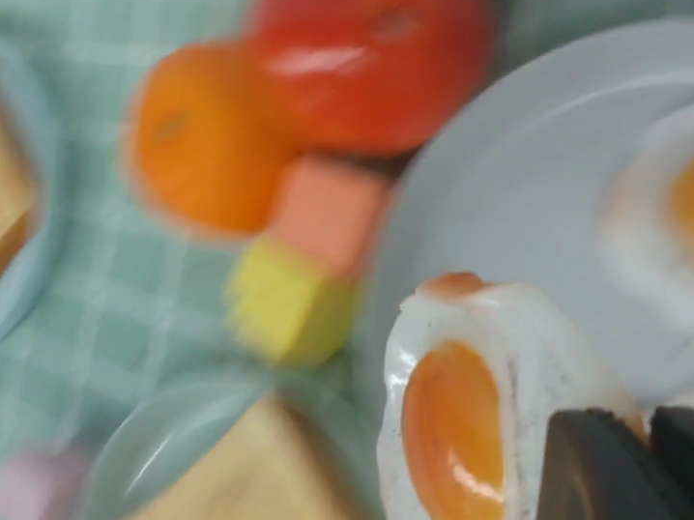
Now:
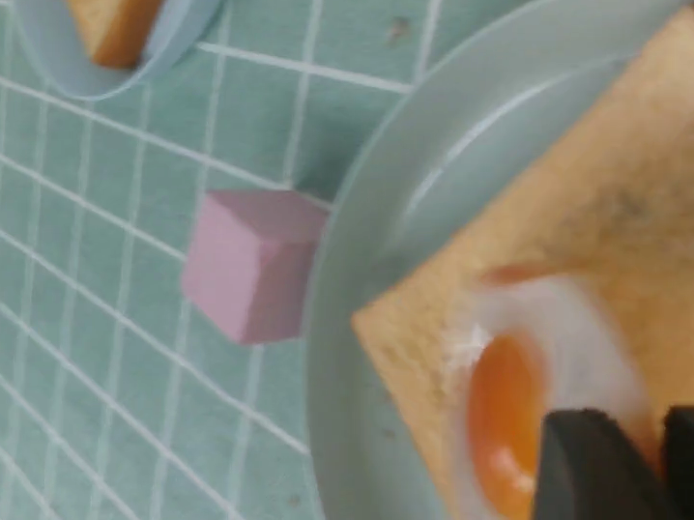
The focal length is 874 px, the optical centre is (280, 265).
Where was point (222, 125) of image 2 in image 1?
[20, 398]
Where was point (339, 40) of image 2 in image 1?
[102, 358]
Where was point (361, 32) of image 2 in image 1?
[115, 356]
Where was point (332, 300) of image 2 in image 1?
out of view
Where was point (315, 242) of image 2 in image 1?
[78, 494]
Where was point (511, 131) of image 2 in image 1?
[193, 437]
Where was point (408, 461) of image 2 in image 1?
out of view
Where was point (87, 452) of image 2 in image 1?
out of view
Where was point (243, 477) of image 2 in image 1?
out of view
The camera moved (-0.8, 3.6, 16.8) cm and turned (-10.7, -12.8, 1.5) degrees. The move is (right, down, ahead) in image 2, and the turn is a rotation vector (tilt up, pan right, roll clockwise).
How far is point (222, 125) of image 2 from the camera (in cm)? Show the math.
In image 1: (20, 398)
Lens distortion: small
Corrected for the turn = (20, 398) rotated by (10.7, 12.8, -1.5) degrees = (226, 235)
Parallax in y = 235 - 125 = 110 px
Pixels from centre = 235 - 265 = -30 px
Depth = (focal length * move down - pixels from centre * move ahead) / parallax = (874 * 3.6 - (-30) * 16.8) / 110 = (3146.4 - (-504)) / 110 = 3650.4 / 110 = 33.2 cm
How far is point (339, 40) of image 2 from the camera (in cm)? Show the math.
In image 1: (102, 358)
Lens distortion: small
Corrected for the turn = (102, 358) rotated by (10.7, 12.8, -1.5) degrees = (301, 195)
Parallax in y = 195 - 40 = 155 px
Pixels from centre = 195 - 265 = -70 px
Depth = (focal length * move down - pixels from centre * move ahead) / parallax = (874 * 3.6 - (-70) * 16.8) / 155 = (3146.4 - (-1176)) / 155 = 4322.4 / 155 = 27.9 cm
